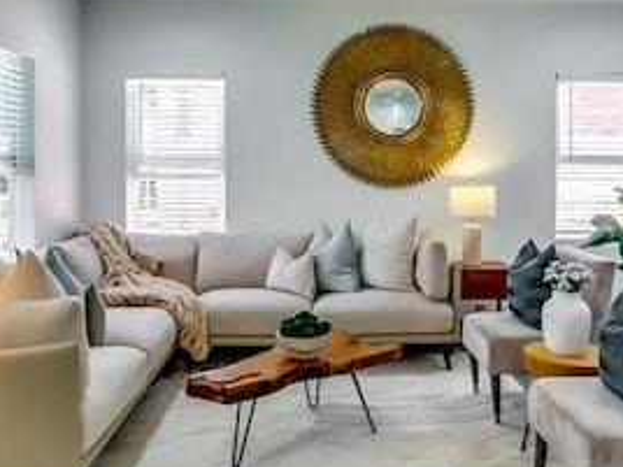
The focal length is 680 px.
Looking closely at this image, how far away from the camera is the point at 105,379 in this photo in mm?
3062

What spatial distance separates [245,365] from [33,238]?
2.13 m

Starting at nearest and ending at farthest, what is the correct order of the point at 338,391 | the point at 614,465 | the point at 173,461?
the point at 614,465 → the point at 173,461 → the point at 338,391

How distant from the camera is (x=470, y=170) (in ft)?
18.4

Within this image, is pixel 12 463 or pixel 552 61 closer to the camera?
pixel 12 463

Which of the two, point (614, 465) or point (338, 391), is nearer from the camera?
point (614, 465)

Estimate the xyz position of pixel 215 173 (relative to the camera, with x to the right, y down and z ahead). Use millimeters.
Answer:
(-790, -513, 5637)

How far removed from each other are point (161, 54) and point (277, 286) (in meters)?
2.17

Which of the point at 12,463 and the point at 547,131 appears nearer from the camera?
the point at 12,463

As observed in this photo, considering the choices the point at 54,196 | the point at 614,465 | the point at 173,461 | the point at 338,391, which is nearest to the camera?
the point at 614,465

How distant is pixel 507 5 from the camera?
545cm

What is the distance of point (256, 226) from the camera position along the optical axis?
5654 millimetres

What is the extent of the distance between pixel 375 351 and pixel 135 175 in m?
3.00

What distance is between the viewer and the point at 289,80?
18.1 ft

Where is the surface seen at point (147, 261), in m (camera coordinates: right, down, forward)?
(-1.20, 0.19, 5.10)

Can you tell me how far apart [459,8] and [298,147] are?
1.76 metres

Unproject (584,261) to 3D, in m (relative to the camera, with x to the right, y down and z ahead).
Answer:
(1.51, 0.15, 3.75)

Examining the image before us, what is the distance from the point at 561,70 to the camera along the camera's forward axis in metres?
5.56

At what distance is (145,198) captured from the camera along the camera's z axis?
5.66 meters

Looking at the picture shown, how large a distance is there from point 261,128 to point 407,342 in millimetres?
2114

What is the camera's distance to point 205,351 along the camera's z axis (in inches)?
177

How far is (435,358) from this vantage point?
488 centimetres

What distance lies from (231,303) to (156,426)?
3.67ft
